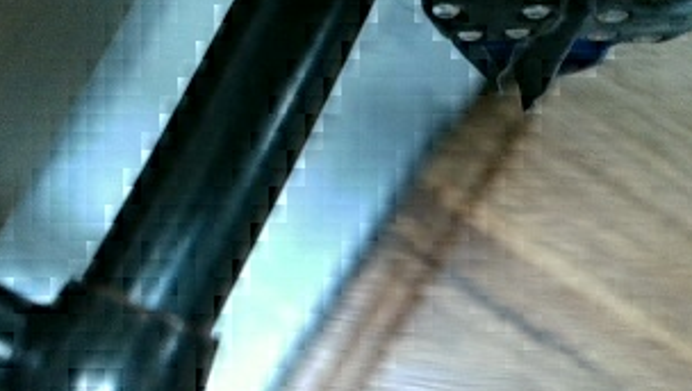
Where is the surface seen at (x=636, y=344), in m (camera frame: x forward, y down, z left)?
(0.179, 0.039, -0.075)

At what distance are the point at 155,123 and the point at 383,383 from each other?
89mm

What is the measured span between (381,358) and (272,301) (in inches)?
1.29

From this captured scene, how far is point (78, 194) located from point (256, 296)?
52 millimetres

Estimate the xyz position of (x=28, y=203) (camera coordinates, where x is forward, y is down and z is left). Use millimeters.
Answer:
(180, 2, 79)

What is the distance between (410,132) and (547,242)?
0.048m

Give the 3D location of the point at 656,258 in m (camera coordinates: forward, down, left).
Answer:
(0.184, 0.017, -0.083)

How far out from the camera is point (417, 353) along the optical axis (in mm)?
174

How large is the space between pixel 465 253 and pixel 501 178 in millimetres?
23

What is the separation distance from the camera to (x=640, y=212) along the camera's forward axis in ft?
0.610

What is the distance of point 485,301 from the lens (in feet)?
0.585

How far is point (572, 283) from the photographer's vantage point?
18.1 cm

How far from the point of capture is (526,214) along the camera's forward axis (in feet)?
0.603

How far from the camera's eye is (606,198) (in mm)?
186

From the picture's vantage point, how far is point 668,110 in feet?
0.631

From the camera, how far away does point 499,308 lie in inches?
7.01

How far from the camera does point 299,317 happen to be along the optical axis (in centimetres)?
18.3
